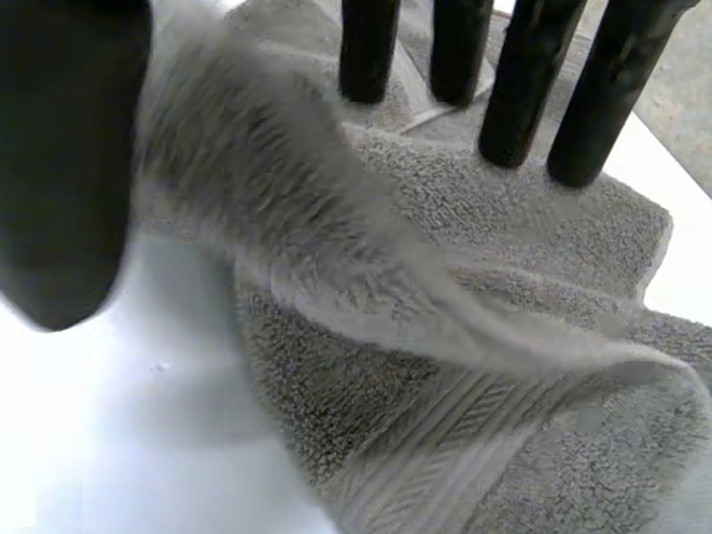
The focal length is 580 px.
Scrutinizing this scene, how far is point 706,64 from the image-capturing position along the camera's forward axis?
58.5 cm

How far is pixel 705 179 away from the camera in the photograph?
0.593 metres

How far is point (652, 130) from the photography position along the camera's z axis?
0.634 m

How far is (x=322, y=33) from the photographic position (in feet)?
1.111

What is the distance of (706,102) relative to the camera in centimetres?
58.8

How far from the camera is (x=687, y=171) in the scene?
606mm

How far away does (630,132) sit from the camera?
1.966ft

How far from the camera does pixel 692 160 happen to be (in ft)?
1.976
